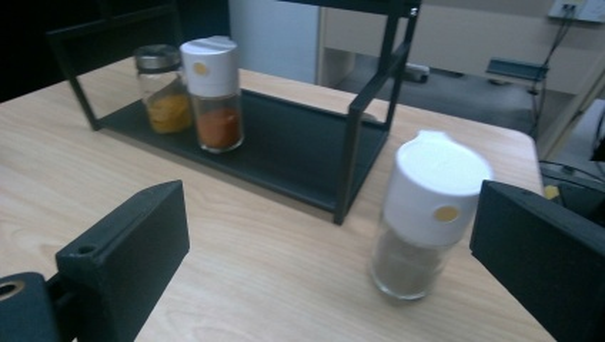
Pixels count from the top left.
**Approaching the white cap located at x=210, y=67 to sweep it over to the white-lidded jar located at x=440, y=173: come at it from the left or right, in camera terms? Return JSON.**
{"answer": "left"}

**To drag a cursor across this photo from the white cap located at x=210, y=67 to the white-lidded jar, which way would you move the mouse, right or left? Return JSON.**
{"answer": "right"}

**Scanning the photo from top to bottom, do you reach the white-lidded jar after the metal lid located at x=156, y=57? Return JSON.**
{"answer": "yes"}

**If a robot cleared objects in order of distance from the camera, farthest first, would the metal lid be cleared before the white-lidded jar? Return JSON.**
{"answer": "yes"}

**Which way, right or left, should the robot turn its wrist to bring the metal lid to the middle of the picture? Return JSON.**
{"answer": "left"}

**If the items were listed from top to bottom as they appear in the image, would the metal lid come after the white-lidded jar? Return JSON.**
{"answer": "no"}

